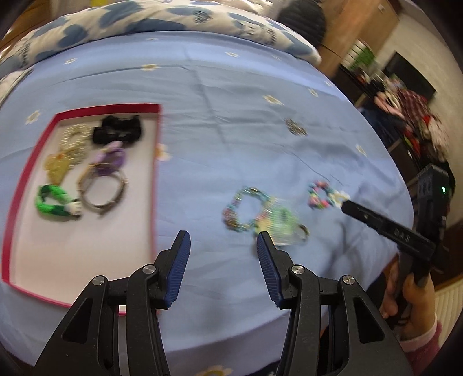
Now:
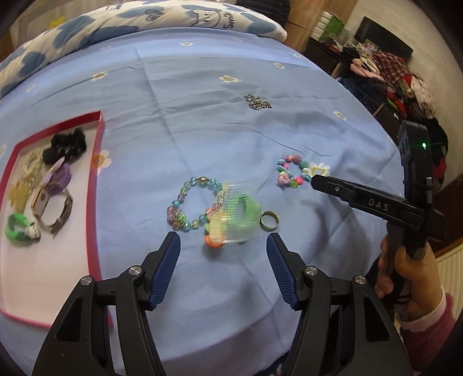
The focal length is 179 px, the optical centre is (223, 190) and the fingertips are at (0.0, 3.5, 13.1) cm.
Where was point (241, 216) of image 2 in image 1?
[282, 226]
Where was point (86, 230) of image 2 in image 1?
[146, 217]
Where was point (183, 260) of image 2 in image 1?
[233, 256]
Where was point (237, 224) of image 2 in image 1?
[279, 232]
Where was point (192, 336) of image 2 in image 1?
[233, 322]
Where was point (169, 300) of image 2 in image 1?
[218, 289]
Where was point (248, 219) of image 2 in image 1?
[287, 229]
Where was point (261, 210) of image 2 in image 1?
[296, 224]
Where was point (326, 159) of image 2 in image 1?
[346, 188]
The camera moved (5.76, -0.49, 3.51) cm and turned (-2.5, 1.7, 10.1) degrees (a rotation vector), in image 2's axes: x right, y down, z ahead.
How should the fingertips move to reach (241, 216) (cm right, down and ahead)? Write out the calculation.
Same point in image 1: (282, 226)
Lens distortion: too large to triangulate
Depth by eye: about 19.1 cm
Right of the camera = (x - centre x) * depth / focal length = (241 - 223) * 19.1 / 179 = 1.9 cm
Down from the camera = (y - centre y) * depth / focal length = (216 - 190) * 19.1 / 179 = 2.8 cm
From the fingertips = (right, down, depth) - fingertips = (1.9, 2.8, 19.1) - (0.0, 3.5, 13.1) = (1.9, -0.7, 6.0) cm
Is that point where the fingertips would close? no
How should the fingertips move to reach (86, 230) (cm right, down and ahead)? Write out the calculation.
Same point in image 1: (146, 217)
Lens distortion: too large to triangulate
Depth by eye: about 12.9 cm
Right of the camera: about -12.8 cm
Down from the camera: about 3.8 cm
From the fingertips = (right, down, depth) - fingertips = (-12.8, 3.8, 12.9) - (0.0, 3.5, 13.1) = (-12.8, 0.3, -0.2) cm
Is that point where the fingertips would close? no
